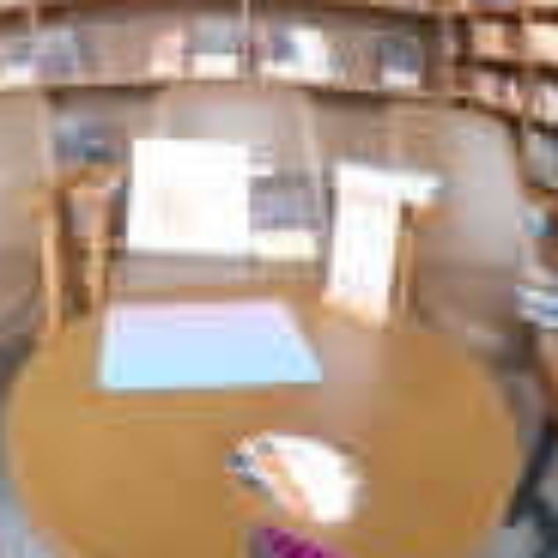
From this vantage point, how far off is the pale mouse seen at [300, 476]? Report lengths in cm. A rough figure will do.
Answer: approx. 43cm
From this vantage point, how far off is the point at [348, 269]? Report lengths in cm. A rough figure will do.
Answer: approx. 79cm
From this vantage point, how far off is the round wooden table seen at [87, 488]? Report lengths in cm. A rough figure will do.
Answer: approx. 42cm
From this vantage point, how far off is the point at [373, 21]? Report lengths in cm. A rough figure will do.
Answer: approx. 221cm
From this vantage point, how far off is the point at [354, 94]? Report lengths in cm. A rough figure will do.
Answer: approx. 234cm
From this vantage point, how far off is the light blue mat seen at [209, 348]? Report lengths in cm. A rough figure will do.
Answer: approx. 66cm
